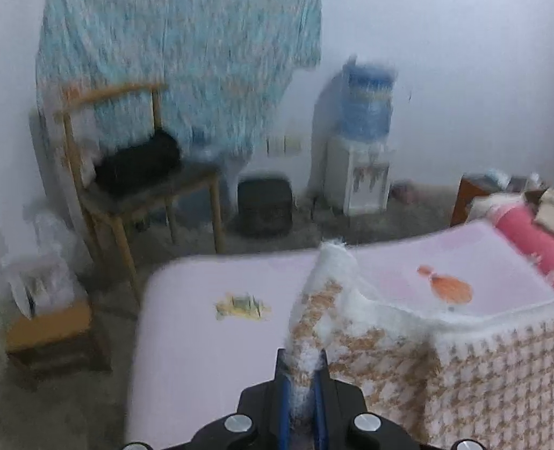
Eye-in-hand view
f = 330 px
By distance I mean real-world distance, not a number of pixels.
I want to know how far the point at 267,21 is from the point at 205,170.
~849 millimetres
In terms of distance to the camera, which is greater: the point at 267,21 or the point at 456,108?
the point at 456,108
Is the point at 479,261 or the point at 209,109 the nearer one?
the point at 479,261
